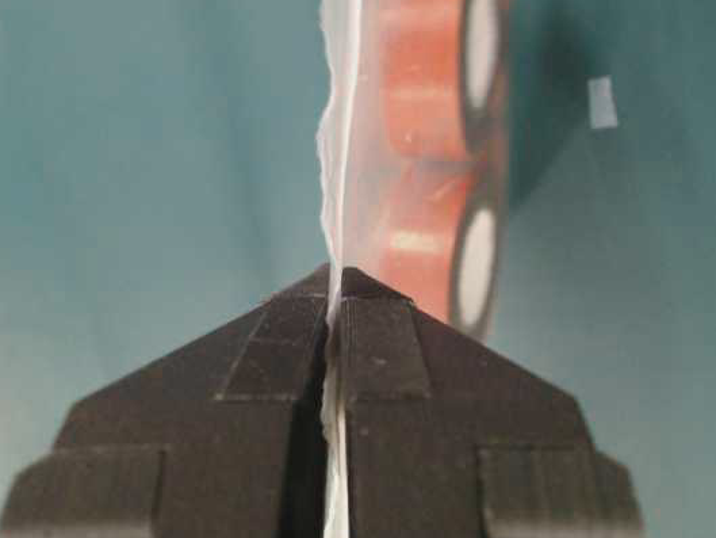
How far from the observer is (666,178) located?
1.060 ft

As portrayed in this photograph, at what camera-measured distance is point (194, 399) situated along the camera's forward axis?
0.092 m

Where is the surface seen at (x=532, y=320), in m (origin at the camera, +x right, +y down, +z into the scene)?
(0.070, 0.021, 0.354)

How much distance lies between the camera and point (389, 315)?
12.1cm

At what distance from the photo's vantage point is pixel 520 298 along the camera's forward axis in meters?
0.353

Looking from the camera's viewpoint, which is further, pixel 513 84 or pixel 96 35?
pixel 96 35

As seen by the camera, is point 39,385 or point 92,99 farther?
point 39,385

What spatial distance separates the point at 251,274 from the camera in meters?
0.383

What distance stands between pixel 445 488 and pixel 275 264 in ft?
0.997

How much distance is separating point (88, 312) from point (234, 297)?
7.6 cm

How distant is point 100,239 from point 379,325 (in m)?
0.307

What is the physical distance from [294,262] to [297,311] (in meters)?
0.252

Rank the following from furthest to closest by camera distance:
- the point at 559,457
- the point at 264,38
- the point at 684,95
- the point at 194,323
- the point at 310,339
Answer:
the point at 194,323
the point at 264,38
the point at 684,95
the point at 310,339
the point at 559,457

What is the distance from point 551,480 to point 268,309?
0.188 ft

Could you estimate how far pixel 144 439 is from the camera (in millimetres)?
82

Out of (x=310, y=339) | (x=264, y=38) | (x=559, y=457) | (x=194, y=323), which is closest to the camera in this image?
(x=559, y=457)

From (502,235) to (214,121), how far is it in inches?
5.03

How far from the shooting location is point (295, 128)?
0.357 meters

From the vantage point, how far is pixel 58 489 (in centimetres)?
7.9

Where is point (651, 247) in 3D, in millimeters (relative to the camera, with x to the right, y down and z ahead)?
(111, -8, 333)

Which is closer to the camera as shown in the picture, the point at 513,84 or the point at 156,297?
the point at 513,84

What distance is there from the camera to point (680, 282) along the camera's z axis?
334 mm

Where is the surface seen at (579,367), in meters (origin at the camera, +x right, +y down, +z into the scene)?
(0.089, 0.040, 0.355)
